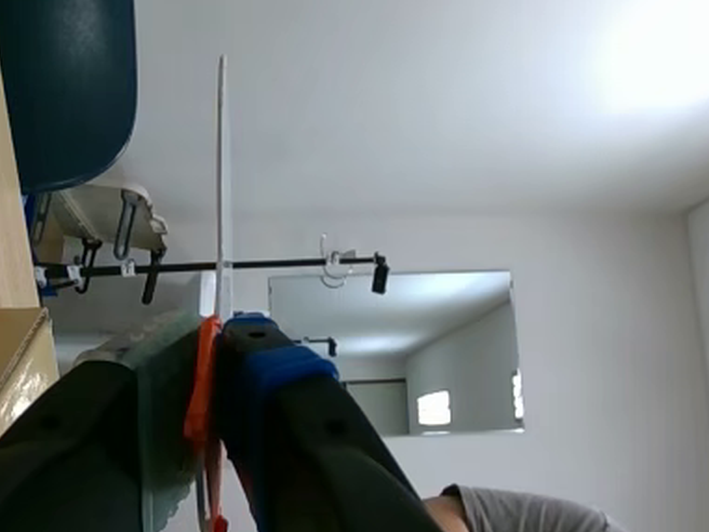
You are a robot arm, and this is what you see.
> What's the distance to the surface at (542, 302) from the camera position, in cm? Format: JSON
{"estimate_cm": 276.2}
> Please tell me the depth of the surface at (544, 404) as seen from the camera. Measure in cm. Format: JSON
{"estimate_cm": 268.2}
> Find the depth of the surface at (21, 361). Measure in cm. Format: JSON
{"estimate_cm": 19.9}
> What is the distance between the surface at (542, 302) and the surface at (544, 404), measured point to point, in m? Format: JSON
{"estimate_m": 0.376}
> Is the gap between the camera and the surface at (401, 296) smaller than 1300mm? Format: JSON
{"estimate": false}
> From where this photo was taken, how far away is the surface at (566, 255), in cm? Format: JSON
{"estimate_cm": 280.2}
